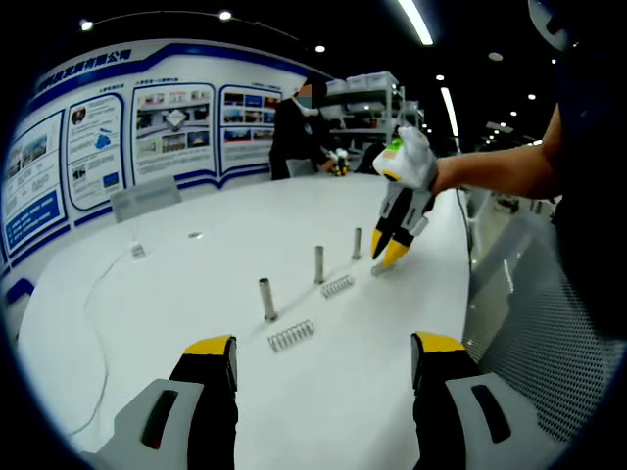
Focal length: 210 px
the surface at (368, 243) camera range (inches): 17.4
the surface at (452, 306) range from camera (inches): 9.6
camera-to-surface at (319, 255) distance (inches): 11.4
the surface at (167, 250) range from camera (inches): 15.8
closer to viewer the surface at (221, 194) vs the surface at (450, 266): surface at (450, 266)
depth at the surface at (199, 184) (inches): 76.9
